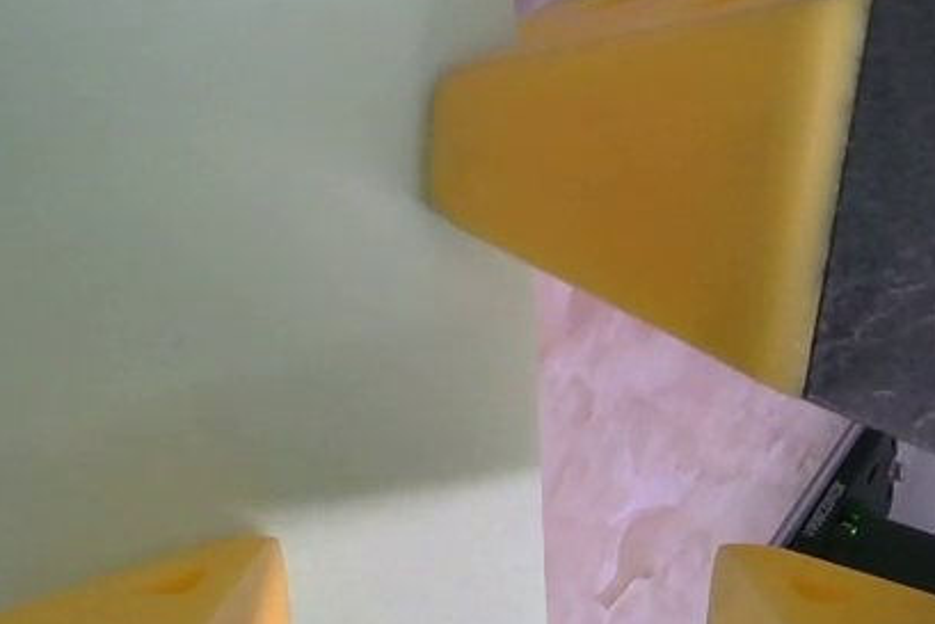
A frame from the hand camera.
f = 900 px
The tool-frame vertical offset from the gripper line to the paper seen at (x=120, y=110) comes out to 1.9 inches up.
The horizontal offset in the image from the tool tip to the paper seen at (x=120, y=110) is 1.3 inches left.
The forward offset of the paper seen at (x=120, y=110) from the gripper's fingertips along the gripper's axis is 0.3 inches.
